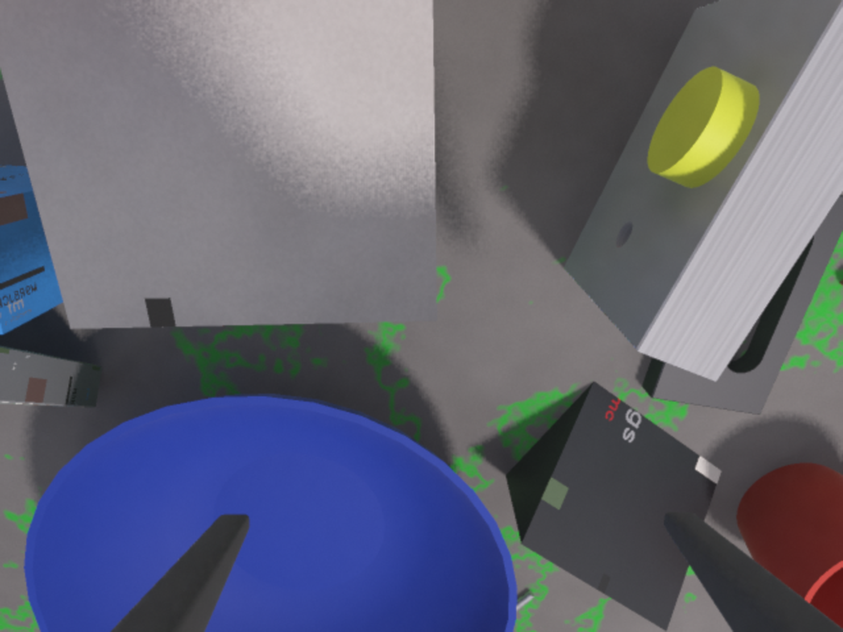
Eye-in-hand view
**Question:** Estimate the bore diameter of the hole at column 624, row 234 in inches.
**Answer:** 0.3 inches

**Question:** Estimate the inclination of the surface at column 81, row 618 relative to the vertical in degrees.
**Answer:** 28 deg

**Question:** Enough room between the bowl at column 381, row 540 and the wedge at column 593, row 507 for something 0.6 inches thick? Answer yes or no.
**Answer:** no

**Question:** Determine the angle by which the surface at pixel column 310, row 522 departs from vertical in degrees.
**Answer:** 90 deg

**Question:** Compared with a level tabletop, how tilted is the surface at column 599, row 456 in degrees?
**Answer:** 35 deg

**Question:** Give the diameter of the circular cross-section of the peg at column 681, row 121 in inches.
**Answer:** 1.1 inches

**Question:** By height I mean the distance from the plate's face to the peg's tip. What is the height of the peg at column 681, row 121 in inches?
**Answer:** 0.4 inches

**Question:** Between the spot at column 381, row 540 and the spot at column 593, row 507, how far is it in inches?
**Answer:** 3.8 inches

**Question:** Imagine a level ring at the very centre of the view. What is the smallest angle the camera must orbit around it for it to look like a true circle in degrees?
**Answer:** 21 deg

